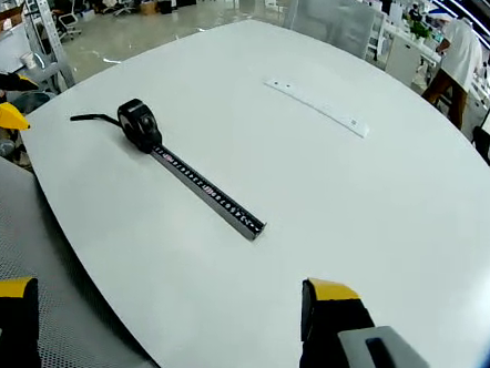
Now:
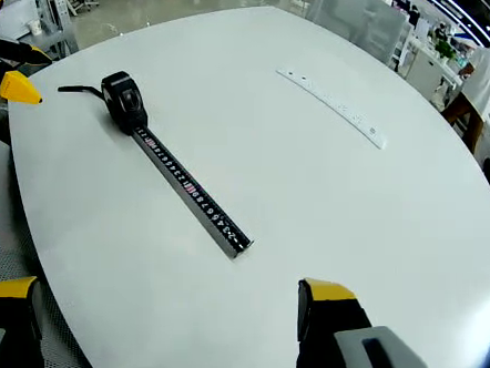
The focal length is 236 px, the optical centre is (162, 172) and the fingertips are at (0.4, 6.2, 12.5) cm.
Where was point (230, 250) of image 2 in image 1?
[249, 233]
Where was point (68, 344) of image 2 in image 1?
[122, 340]
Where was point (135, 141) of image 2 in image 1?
[154, 158]
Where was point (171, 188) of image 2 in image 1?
[192, 193]
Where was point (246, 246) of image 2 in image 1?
[261, 228]
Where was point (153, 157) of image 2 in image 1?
[172, 170]
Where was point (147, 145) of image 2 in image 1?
[166, 160]
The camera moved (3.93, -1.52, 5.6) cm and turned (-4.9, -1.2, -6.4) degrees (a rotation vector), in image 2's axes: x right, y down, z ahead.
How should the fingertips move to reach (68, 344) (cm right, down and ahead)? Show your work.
Match in image 1: (122, 340)
Lens distortion: too large to triangulate
Estimated depth ≈ 20.5 cm
Right of the camera ≈ -11.0 cm
Down from the camera ≈ 20.1 cm
From the fingertips = (right, down, depth) − fingertips = (-11.0, 20.1, 20.5) − (0.4, 6.2, 12.5) = (-11.4, 13.9, 8.0) cm
Between the fingers? no
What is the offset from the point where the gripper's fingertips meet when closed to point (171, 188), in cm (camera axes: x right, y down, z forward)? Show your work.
Match in image 1: (192, 193)
Lens distortion: small
With the camera's turn undone = (192, 193) rotated by (4.9, 1.2, 6.4) degrees = (195, 176)
Parallax in x = 195 − 171 = 24 px
Pixels from centre = 195 − 162 = 33 px
Depth = (focal length × move right − pixels from centre × move ahead) ÷ parallax = (236 × 3.93 − 33 × 5.6) ÷ 24 = (927.48 − 184.8) ÷ 24 = 742.68 ÷ 24 = 30.9 cm
Right of the camera = (x − centre x) × depth ÷ focal length = (171 − 162) × 30.9 ÷ 236 = 1.2 cm
Down from the camera = (y − centre y) × depth ÷ focal length = (188 − 172) × 30.9 ÷ 236 = 2.1 cm
From the fingertips = (right, down, depth) − fingertips = (1.2, 2.1, 30.9) − (0.4, 6.2, 12.5) = (0.8, -4.1, 18.4) cm
Between the fingers? no
